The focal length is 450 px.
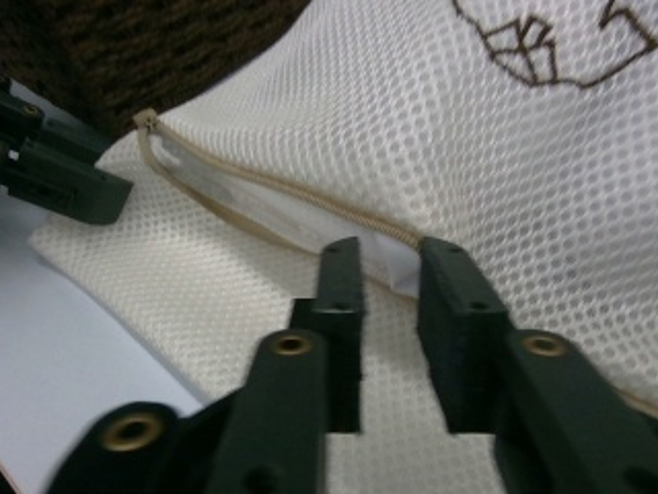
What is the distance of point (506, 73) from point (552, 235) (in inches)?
2.08

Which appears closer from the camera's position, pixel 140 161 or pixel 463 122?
pixel 463 122

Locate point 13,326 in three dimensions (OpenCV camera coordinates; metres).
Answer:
(-0.127, 0.032, 0.185)

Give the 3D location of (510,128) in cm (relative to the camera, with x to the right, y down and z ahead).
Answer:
(5.5, -3.6, 13.3)

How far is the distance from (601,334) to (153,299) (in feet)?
0.514

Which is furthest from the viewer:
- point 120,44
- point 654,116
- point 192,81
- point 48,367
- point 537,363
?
point 192,81

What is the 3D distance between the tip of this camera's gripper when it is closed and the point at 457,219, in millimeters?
27

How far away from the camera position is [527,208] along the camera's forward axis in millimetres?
118

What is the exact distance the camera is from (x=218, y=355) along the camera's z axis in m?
0.165

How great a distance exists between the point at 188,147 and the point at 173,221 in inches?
1.37

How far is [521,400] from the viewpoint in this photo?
2.42 inches

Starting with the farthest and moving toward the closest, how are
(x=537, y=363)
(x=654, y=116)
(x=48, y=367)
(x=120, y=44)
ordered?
1. (x=120, y=44)
2. (x=48, y=367)
3. (x=654, y=116)
4. (x=537, y=363)

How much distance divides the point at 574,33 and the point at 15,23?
0.245m

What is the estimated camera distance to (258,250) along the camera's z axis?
178 mm

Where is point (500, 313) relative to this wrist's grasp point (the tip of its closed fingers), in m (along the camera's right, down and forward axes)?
(0.015, 0.005, -0.038)

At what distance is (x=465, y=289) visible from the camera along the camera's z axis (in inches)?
3.18

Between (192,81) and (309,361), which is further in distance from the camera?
(192,81)

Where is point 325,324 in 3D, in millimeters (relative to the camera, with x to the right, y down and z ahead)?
(0, 13, 76)

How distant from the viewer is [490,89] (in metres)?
0.134

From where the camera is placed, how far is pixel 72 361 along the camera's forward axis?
0.566 ft

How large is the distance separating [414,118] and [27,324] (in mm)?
171

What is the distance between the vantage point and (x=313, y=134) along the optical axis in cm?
14.6

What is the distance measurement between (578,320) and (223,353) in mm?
117

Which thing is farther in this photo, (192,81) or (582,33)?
(192,81)

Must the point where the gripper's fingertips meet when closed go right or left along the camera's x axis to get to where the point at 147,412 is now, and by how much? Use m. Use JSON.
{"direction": "left", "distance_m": 0.039}

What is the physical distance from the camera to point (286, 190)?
0.143 m

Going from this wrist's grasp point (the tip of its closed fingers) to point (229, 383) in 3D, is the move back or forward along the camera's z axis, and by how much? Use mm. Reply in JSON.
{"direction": "forward", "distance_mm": 41}
